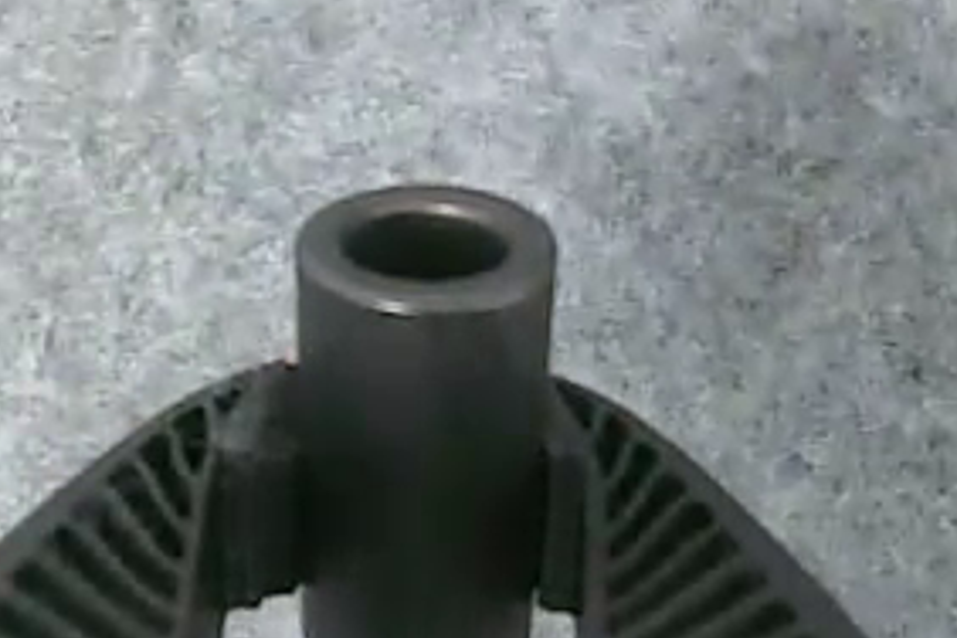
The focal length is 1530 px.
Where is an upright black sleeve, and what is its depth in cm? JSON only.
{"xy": [425, 432], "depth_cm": 11.3}
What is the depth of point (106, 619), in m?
0.097
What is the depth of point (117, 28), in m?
0.239
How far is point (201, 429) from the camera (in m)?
0.121
